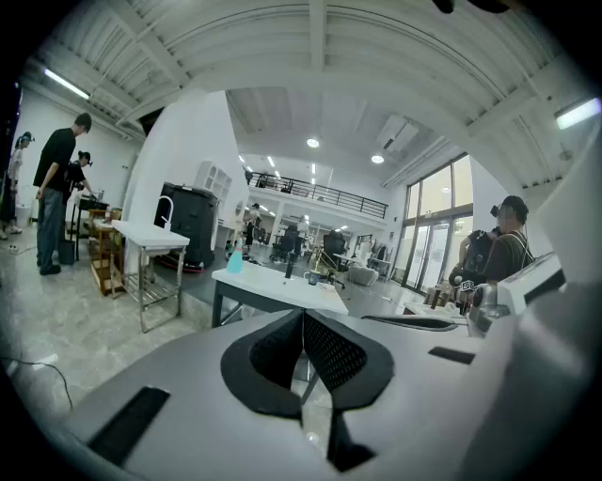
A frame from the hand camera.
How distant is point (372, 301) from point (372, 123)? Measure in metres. 5.91 m.
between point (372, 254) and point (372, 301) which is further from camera Point (372, 254).
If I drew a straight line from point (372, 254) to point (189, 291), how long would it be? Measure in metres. 6.49 m.
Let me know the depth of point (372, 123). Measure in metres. 4.09 m.
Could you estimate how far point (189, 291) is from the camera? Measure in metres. 1.09 m.
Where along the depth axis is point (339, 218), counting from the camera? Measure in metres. 6.55 m.
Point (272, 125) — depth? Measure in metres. 5.59 m.
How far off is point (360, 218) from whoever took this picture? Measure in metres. 6.16 m.
